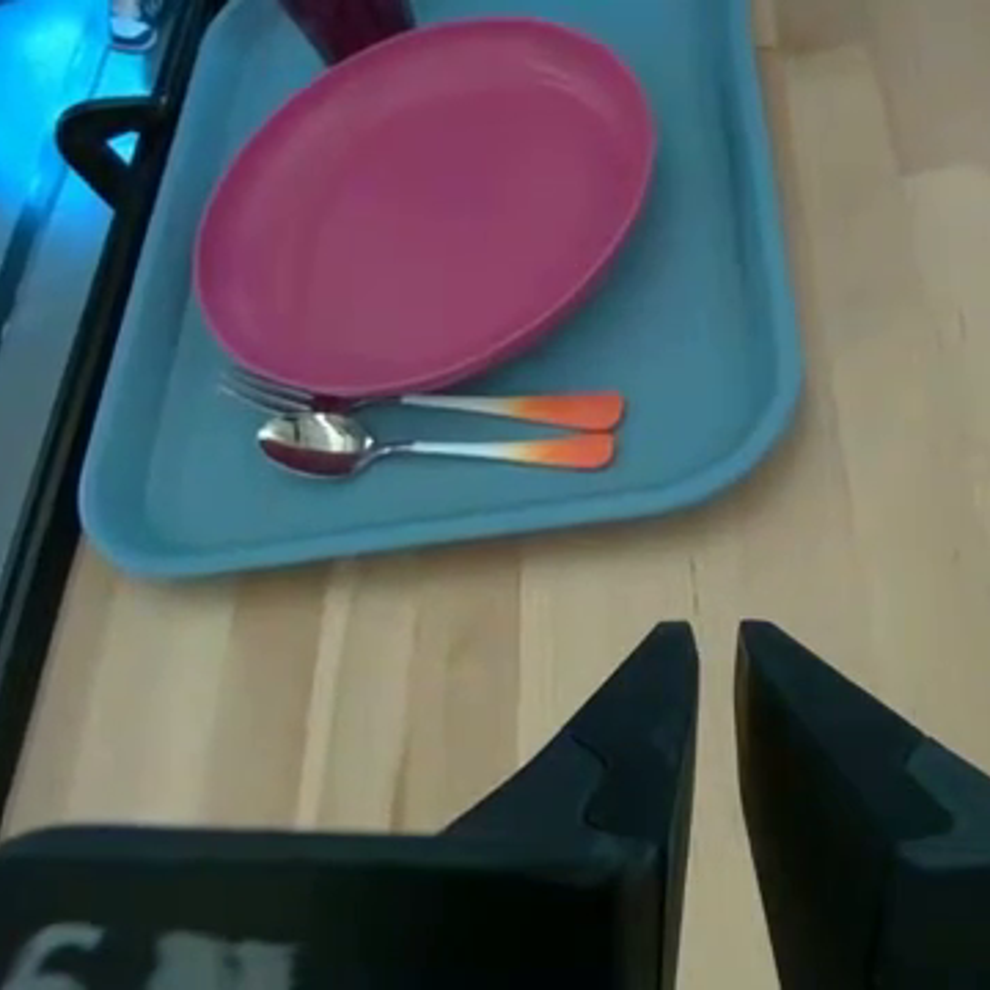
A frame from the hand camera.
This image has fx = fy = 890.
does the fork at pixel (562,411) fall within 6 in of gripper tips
Nope
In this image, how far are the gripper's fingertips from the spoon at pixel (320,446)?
13.6 in
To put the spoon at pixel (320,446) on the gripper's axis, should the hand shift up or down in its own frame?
Down
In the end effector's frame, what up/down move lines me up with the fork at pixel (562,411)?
Down by 1.8 in
